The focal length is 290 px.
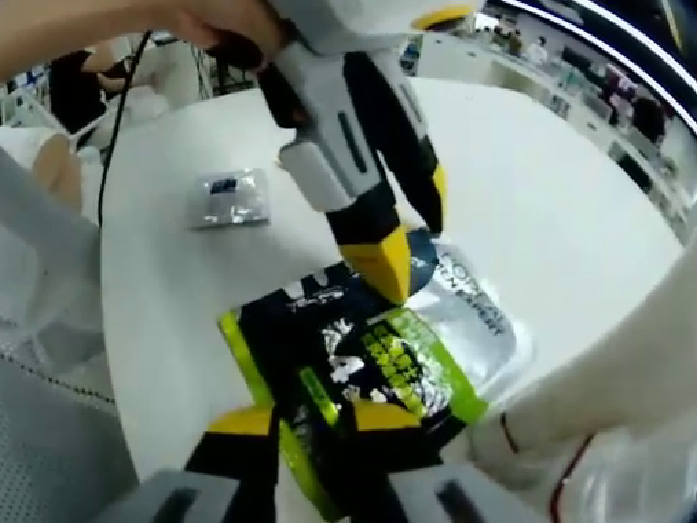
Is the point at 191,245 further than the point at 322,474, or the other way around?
the point at 191,245

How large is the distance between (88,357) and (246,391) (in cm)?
11.6

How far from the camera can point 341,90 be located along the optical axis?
0.325 feet

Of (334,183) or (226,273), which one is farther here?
(226,273)

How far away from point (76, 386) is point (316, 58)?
8.57 inches

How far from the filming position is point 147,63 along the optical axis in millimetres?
912

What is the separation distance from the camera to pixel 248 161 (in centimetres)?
23.7

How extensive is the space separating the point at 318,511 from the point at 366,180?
0.463ft

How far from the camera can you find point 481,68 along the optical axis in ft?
6.04

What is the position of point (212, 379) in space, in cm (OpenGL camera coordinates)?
(-6.5, -5.7, -12.1)

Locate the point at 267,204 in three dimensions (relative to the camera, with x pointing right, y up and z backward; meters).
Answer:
(-0.058, 0.042, -0.202)

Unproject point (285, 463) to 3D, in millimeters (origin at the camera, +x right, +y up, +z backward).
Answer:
(-25, -88, -101)

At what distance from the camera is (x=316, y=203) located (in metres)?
0.11

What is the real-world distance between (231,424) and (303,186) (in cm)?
9.2

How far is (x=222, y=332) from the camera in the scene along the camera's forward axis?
137 millimetres

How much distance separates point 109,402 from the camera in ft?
0.35

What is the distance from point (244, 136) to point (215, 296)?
0.638 ft

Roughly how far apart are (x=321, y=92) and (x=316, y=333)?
0.361 feet

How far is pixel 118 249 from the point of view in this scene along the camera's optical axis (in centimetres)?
16.0

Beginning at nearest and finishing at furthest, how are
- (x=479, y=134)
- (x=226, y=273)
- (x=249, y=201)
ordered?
(x=226, y=273)
(x=249, y=201)
(x=479, y=134)

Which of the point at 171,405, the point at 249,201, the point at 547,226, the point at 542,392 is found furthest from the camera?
the point at 547,226

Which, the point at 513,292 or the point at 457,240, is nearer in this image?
the point at 513,292

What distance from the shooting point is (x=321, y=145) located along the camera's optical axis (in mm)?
97
